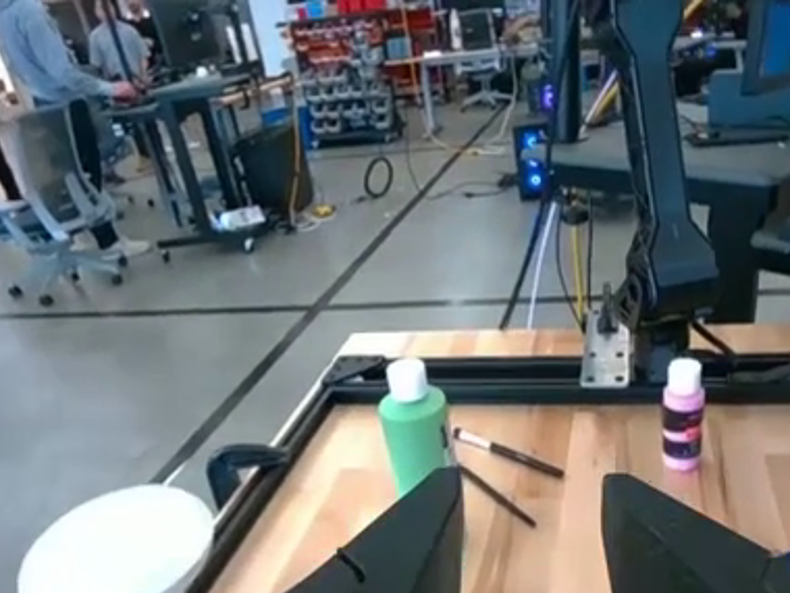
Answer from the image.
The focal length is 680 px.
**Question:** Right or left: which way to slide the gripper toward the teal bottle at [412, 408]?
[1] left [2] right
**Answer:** [1] left

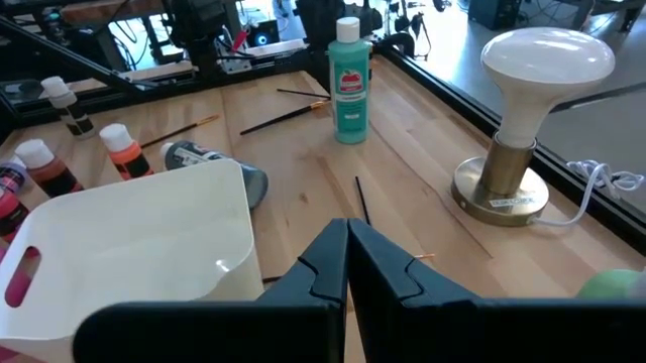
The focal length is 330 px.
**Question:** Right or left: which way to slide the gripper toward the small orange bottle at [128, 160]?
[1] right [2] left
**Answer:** [2] left

